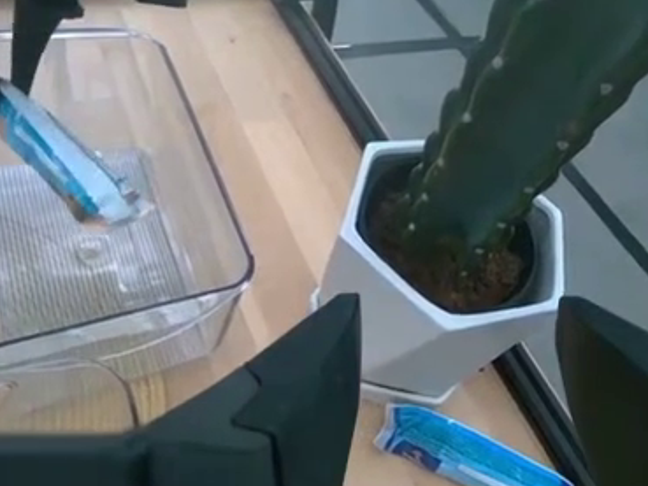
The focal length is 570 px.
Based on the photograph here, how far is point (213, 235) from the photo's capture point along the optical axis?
0.456 metres

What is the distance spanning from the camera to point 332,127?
1.822ft

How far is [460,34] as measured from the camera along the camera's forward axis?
2350 mm

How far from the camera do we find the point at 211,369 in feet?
1.286

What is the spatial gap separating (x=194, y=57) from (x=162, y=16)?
0.070 metres

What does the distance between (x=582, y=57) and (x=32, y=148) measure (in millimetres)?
284

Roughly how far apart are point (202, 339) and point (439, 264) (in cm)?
15.7

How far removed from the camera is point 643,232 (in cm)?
180.7

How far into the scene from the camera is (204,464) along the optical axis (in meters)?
0.050

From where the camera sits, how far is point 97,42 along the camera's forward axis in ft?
1.810

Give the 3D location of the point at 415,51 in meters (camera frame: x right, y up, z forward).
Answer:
(0.365, 0.759, 2.204)

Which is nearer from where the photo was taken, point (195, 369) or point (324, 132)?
point (195, 369)

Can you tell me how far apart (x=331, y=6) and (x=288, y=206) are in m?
0.312

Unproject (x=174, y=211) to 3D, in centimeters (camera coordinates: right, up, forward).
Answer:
(-11.5, 2.5, 46.3)

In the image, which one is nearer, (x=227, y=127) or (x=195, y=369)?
(x=195, y=369)

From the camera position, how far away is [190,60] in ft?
1.904

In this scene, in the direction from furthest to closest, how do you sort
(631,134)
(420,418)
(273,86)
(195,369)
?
1. (631,134)
2. (273,86)
3. (195,369)
4. (420,418)
